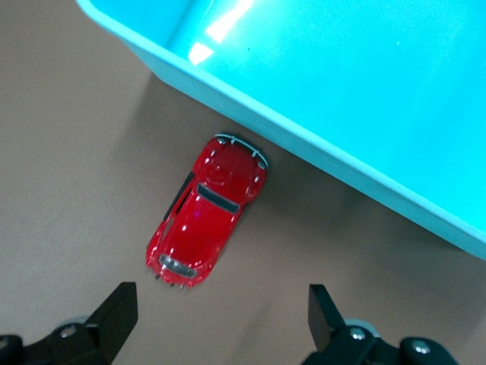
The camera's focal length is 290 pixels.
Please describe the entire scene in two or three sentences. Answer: A small red toy car rests on a plain greyish-brown surface, beside a bright blue plastic container that is only partly in view. The two black fingers of a gripper are visible at the lower edge of the picture.
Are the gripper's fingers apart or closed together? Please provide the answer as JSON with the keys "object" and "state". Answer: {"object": "gripper fingers", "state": "apart"}
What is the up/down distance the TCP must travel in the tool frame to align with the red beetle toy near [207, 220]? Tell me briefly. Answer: About 3.3 centimeters up.
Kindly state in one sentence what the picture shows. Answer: The picture shows a red toy car on a greyish-brown surface next to a bright blue container, with black gripper fingers at the bottom edge.
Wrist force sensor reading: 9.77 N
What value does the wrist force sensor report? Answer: 9.77 N
